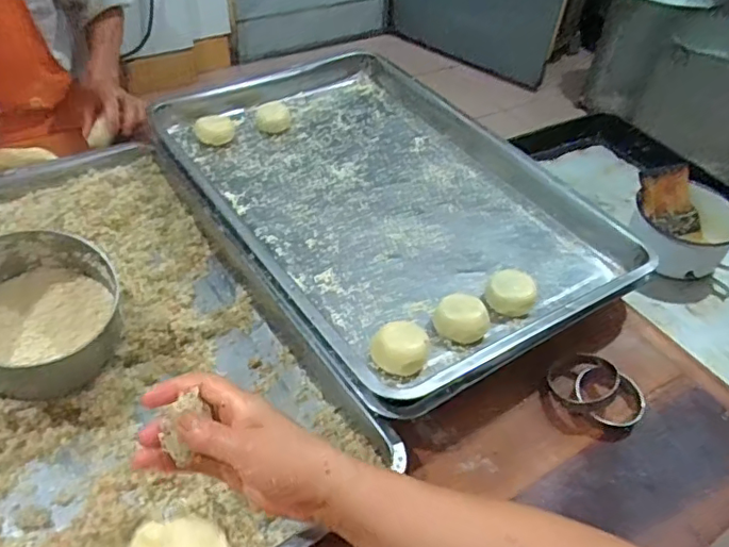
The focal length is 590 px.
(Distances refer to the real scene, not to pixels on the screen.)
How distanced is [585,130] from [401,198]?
0.54 metres

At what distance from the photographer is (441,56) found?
93.57 inches

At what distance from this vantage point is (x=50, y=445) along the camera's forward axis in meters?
0.53

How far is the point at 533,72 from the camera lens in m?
2.26

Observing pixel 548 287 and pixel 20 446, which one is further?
pixel 548 287

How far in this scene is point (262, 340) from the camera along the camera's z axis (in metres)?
0.63

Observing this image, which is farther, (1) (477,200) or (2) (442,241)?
(1) (477,200)

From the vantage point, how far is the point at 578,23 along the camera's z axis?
231.5cm

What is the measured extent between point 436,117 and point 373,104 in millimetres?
104

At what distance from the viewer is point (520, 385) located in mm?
596

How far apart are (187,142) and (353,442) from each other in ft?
1.64

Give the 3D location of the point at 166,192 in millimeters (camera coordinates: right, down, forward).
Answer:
(-258, -106, 775)

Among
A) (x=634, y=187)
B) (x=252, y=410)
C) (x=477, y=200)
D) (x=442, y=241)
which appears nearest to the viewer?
(x=252, y=410)

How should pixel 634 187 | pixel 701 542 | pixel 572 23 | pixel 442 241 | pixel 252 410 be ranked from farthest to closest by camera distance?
pixel 572 23 > pixel 634 187 > pixel 442 241 > pixel 701 542 > pixel 252 410

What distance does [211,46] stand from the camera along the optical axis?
2.26 meters

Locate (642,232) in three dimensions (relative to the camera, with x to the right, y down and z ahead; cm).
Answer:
(41.4, -6.1, 88.6)

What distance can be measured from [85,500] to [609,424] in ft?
1.56

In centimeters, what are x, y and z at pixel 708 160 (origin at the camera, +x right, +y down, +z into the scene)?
(100.0, -33.0, 173.1)

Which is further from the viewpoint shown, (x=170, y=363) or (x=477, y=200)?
(x=477, y=200)

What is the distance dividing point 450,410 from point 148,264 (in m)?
0.38

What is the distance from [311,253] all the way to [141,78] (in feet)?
5.63

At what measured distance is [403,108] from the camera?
3.016 ft

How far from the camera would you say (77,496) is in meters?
0.51
